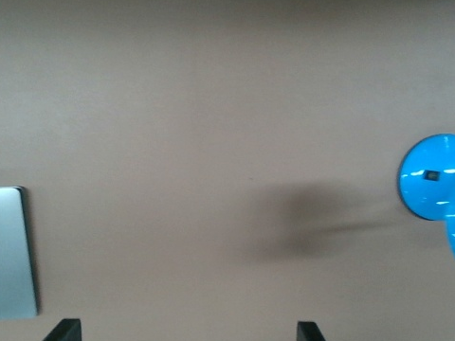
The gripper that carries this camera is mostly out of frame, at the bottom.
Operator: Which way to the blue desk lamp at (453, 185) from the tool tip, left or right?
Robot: Right.
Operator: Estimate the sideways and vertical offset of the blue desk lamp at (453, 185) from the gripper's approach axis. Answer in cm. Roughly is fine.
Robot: Right by 25 centimetres, then up by 5 centimetres.
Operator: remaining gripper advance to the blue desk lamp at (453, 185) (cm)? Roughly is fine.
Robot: Roughly 21 centimetres.
